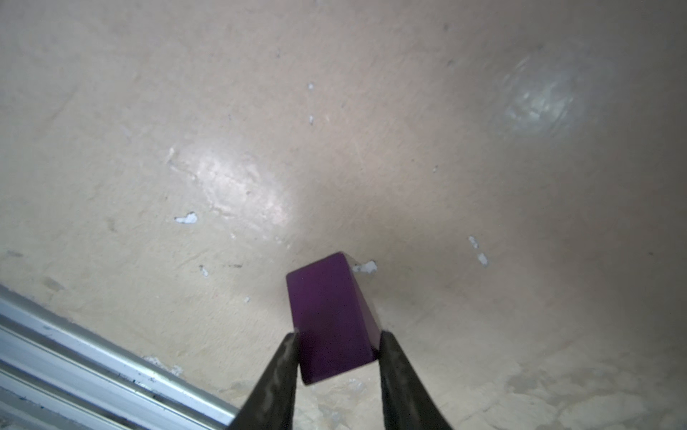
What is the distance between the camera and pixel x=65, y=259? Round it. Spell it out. Eleven centimetres.
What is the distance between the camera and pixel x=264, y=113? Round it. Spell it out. Nine centimetres.
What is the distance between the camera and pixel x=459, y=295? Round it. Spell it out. Eleven centimetres.
